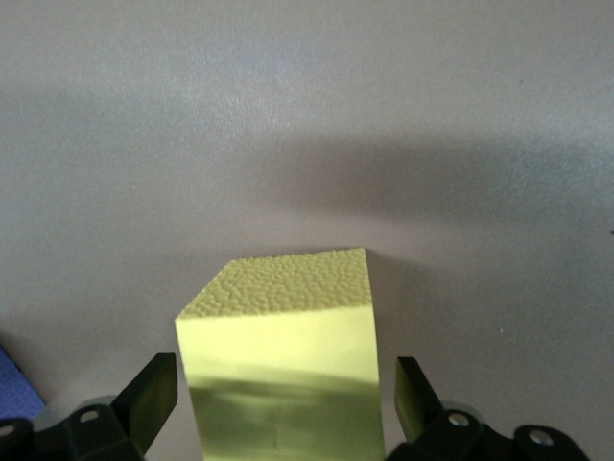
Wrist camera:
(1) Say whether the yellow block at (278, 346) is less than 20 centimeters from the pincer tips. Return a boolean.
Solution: True
